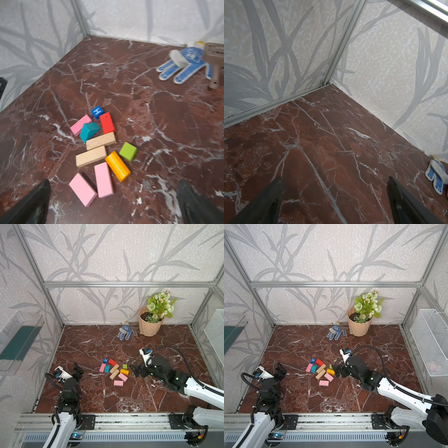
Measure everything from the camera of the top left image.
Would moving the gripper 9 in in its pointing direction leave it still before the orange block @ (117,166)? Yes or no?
No

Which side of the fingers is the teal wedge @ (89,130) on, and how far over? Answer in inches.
Close to 2.3 in to the left.

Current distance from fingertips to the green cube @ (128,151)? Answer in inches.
Around 8.1 in, I'd say.

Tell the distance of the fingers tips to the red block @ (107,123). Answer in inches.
10.1 in, roughly.

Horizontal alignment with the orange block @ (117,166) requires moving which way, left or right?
Easy: right.

